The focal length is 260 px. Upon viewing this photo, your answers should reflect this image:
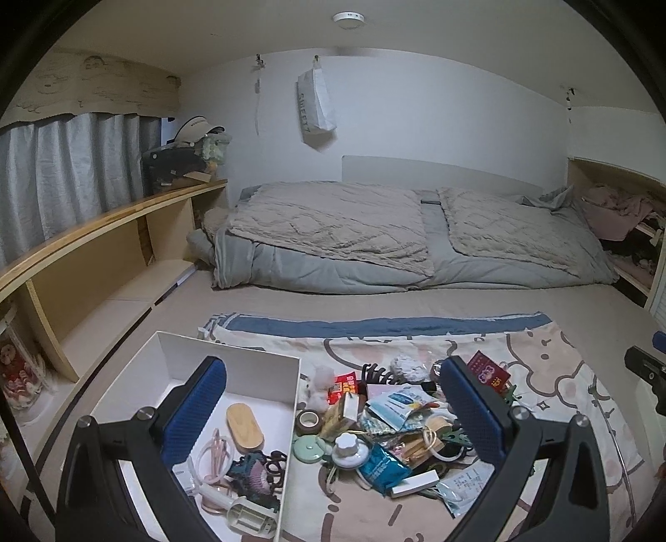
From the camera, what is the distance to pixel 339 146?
96.1cm

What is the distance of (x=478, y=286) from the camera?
75.5cm

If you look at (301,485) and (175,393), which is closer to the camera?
(175,393)

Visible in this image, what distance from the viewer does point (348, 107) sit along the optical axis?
2.881 feet

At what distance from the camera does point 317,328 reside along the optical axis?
0.549 metres

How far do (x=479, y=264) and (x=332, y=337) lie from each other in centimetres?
57.4

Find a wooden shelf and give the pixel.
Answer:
(104, 217)

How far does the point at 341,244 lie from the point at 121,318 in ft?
2.195

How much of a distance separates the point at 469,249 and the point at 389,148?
1.763ft

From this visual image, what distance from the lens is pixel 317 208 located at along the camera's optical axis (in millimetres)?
804

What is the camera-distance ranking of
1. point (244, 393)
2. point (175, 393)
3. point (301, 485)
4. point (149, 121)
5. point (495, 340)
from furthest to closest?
1. point (149, 121)
2. point (495, 340)
3. point (244, 393)
4. point (301, 485)
5. point (175, 393)

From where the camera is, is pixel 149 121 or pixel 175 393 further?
pixel 149 121

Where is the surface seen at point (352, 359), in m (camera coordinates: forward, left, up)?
(0.469, -0.042, -0.137)

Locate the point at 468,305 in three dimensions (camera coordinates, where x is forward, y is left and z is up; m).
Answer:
(0.669, -0.400, -0.057)

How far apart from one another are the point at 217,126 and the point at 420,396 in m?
1.042

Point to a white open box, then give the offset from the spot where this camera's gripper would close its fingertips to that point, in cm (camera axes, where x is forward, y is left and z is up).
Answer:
(250, 367), offset (22.5, 11.8, -8.5)

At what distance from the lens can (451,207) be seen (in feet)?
2.881

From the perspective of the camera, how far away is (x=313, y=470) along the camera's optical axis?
280mm

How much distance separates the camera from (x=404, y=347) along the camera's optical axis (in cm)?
47.4
